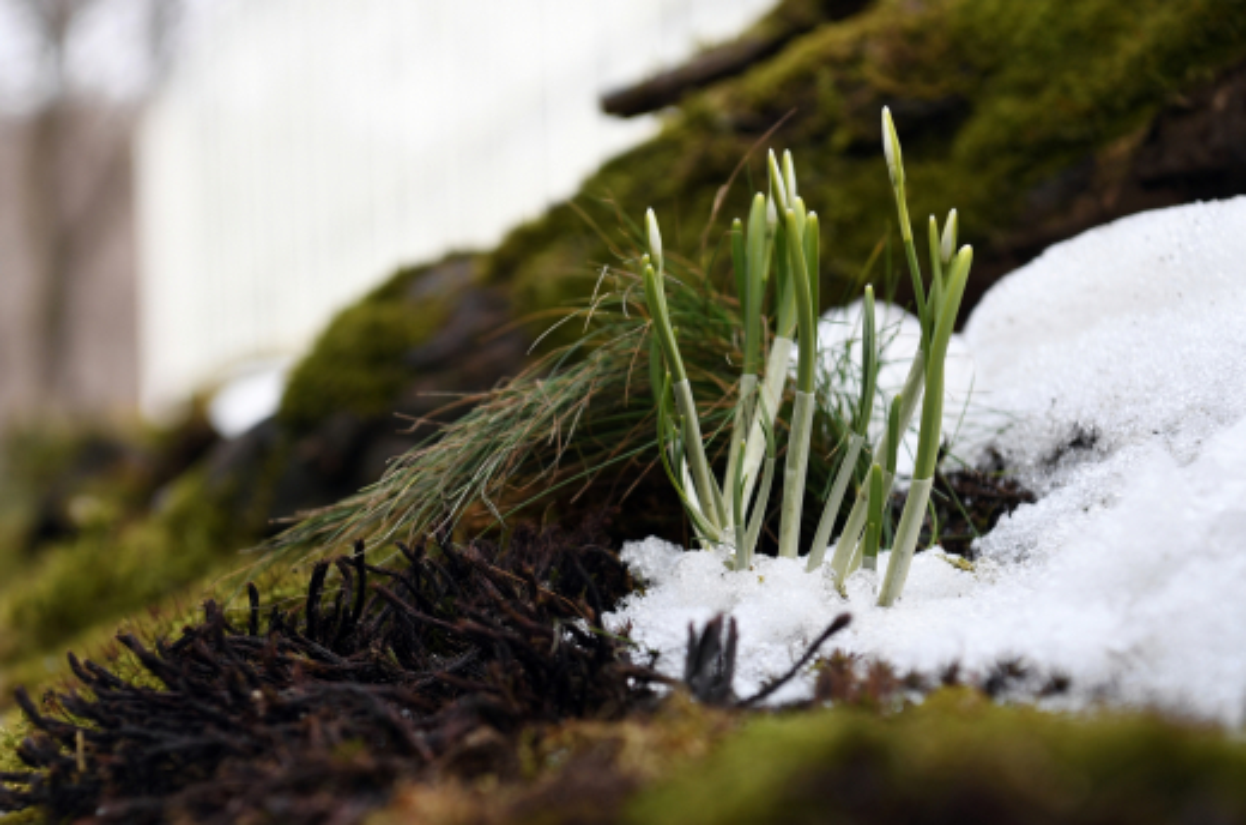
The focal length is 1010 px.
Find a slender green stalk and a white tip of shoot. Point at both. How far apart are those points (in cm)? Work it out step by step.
Slender green stalk: at (928, 435), depth: about 24.9 cm
White tip of shoot: at (892, 147), depth: about 25.6 cm
Offset in the image plane: about 7.3 cm
Depth offset = 25.6 - 24.9 = 0.7 cm
Straight-line distance = sqrt(offset in the image plane^2 + depth offset^2) = sqrt(7.3^2 + 0.7^2) = 7.3 cm
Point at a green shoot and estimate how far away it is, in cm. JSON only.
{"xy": [873, 519], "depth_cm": 26.3}
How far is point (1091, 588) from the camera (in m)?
0.23
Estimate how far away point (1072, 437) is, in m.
0.32
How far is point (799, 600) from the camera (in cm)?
25.7
